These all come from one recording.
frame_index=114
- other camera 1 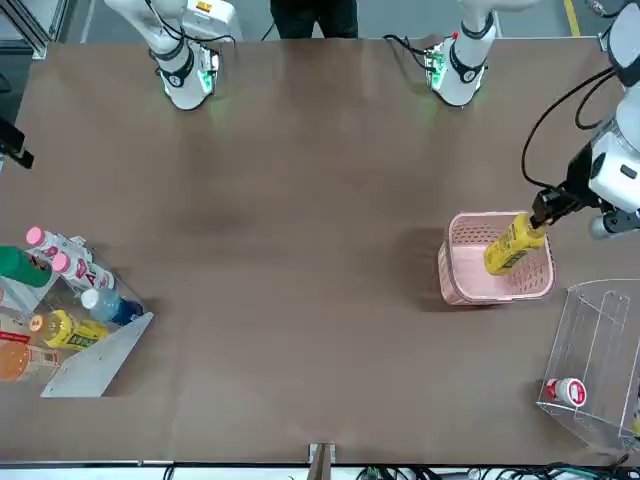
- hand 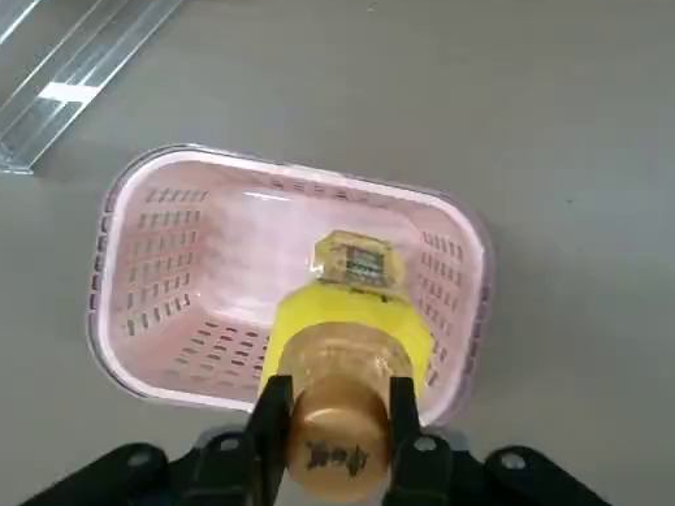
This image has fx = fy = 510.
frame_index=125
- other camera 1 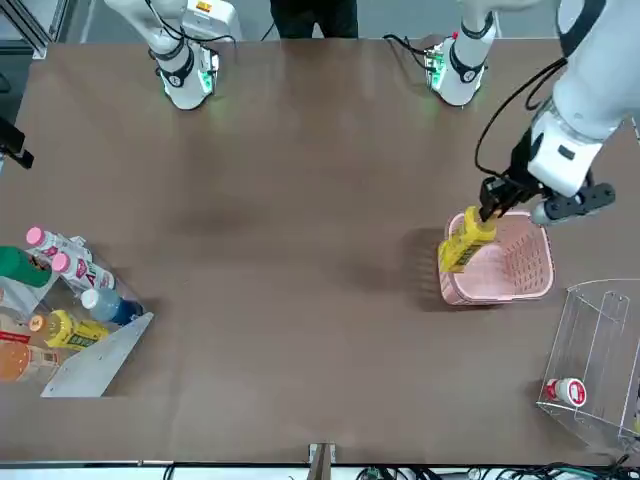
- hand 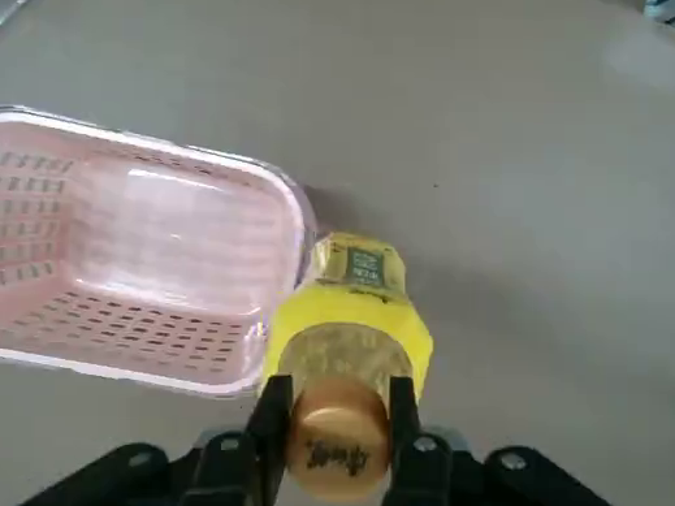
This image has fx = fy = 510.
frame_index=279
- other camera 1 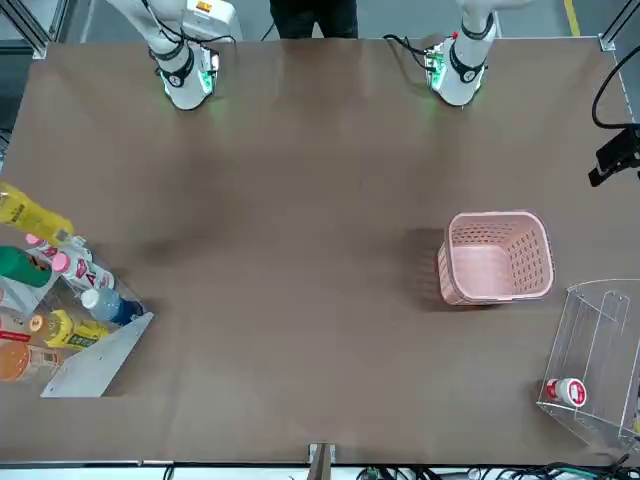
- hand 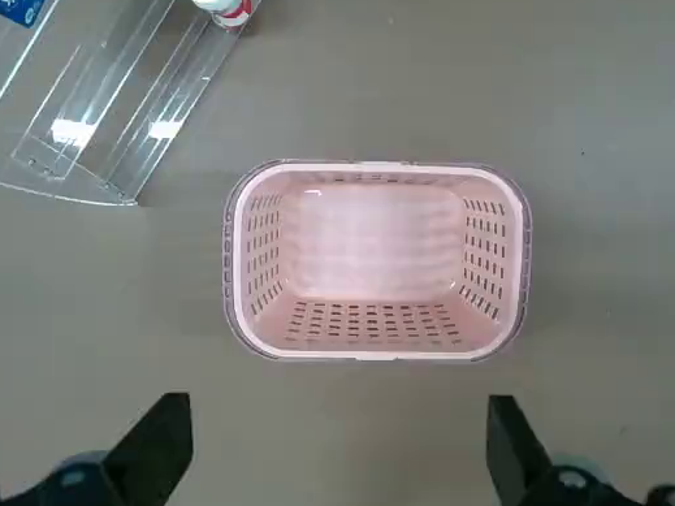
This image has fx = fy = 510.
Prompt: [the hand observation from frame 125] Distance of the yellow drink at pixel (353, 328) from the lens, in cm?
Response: The z-distance from the camera to the yellow drink at pixel (353, 328) is 17.5cm.

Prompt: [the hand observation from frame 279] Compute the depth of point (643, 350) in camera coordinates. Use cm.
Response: Point (643, 350) appears at a camera distance of 67.8cm.

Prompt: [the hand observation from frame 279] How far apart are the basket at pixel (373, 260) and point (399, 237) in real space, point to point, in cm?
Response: The straight-line distance between the basket at pixel (373, 260) and point (399, 237) is 4.6cm.

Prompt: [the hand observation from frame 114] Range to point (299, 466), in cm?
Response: Looking through the camera, point (299, 466) is about 13.8cm away.

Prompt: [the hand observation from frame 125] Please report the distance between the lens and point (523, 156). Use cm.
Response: Along the camera's viewing axis, point (523, 156) is 58.8cm out.

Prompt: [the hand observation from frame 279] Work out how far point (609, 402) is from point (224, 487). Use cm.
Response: The straight-line distance between point (609, 402) and point (224, 487) is 55.3cm.

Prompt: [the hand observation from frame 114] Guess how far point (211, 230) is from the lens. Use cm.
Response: In camera coordinates, point (211, 230) has a depth of 55.1cm.

